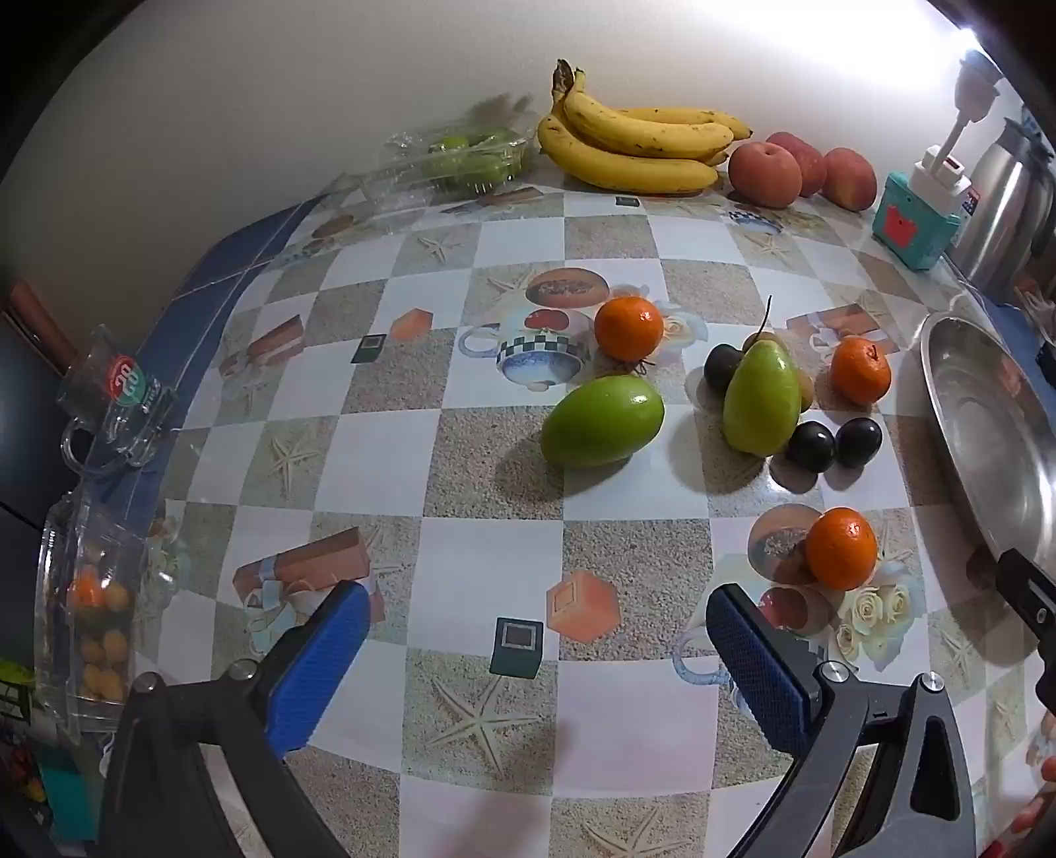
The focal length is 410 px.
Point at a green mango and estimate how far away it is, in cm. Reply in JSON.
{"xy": [614, 415], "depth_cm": 16.4}
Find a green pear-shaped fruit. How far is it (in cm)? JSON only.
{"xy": [760, 409], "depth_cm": 15.5}
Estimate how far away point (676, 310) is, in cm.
22.8
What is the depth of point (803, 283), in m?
0.231
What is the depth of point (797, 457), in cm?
16.8
